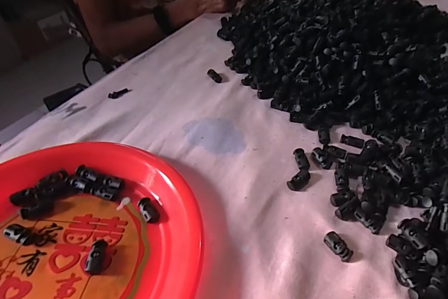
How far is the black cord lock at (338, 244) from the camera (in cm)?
27.6
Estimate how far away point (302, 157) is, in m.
0.343
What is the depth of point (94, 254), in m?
0.257
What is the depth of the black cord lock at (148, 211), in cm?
29.9
